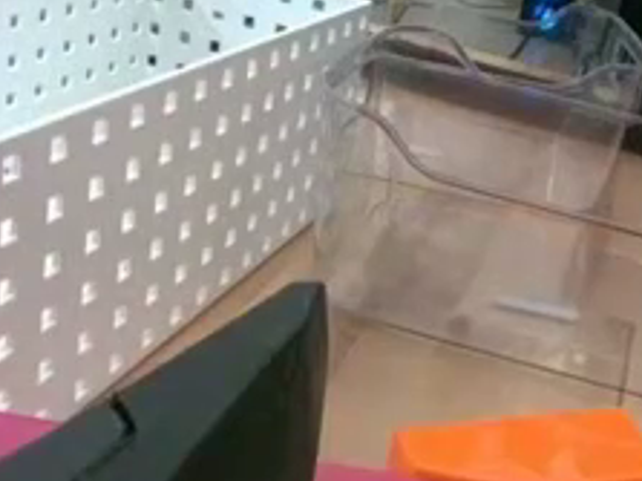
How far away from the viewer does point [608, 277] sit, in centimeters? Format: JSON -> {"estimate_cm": 39.9}
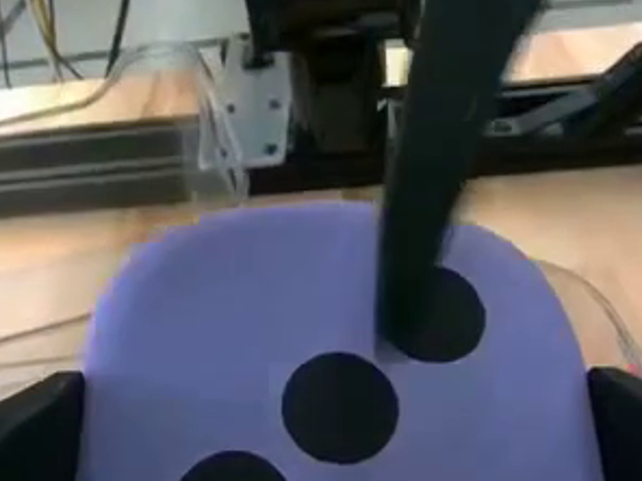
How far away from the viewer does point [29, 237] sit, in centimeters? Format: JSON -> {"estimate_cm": 40.7}
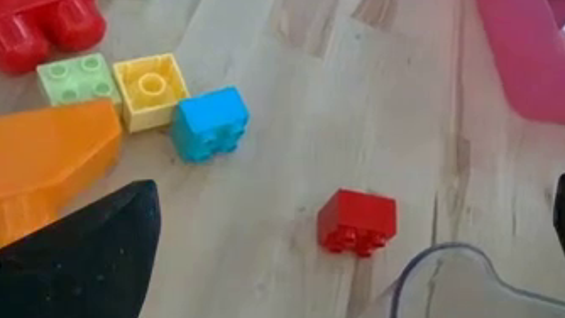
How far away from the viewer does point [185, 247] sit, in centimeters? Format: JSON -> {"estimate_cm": 27.4}
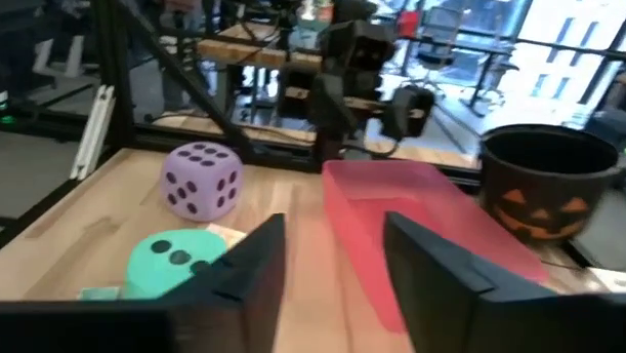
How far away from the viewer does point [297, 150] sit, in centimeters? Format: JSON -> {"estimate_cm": 61.7}
